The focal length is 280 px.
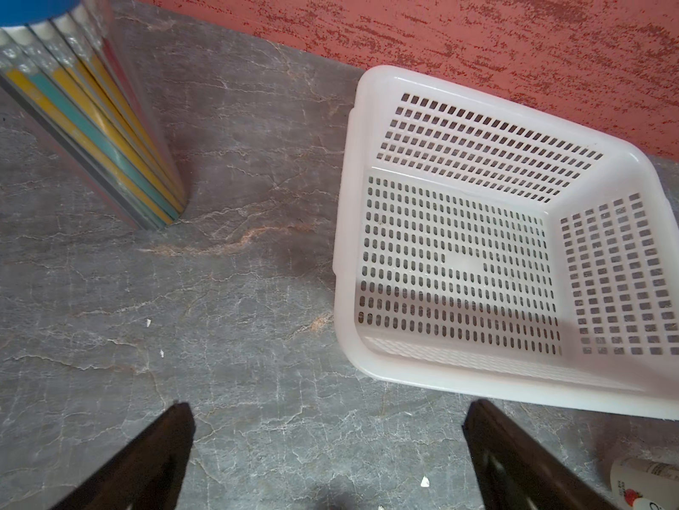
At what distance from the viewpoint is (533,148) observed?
1.095 ft

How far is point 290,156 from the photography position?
343 mm

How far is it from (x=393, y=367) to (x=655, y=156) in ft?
2.20

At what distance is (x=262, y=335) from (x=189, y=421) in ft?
0.61

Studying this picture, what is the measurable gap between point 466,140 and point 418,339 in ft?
0.70

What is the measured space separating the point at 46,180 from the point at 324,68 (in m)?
0.34

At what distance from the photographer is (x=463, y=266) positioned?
1.142 ft

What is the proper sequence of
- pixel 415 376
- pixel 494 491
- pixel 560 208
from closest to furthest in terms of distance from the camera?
pixel 494 491 < pixel 415 376 < pixel 560 208

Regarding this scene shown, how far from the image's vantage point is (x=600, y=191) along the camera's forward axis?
360mm

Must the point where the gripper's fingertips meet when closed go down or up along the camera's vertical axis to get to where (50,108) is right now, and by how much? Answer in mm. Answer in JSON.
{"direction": "up", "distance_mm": 120}

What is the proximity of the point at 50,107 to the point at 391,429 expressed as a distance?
0.33 metres

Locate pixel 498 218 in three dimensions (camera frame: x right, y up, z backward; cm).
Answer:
(20.9, 4.5, -38.5)

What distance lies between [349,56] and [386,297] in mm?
345

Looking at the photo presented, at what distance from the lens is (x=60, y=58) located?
0.12m

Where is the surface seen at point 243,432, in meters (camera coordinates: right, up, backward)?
(-0.084, -0.145, -0.247)

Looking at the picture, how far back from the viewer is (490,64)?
426mm

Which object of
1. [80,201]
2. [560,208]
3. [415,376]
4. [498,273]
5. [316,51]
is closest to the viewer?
[415,376]

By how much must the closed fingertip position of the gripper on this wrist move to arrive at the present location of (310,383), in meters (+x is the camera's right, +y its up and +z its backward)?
(-0.025, -0.065, -0.178)

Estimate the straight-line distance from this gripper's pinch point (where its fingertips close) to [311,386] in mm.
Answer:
190

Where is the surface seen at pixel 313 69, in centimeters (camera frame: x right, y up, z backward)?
(-3.7, 24.1, -39.4)

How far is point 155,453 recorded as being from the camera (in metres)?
0.07

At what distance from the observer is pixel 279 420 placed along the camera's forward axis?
25.7cm

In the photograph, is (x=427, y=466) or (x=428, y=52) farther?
(x=428, y=52)

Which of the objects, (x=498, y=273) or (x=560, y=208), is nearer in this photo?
(x=498, y=273)

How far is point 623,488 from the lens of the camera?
0.30m

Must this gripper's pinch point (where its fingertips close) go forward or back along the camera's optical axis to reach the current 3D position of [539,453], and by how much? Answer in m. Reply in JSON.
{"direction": "back", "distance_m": 0.024}
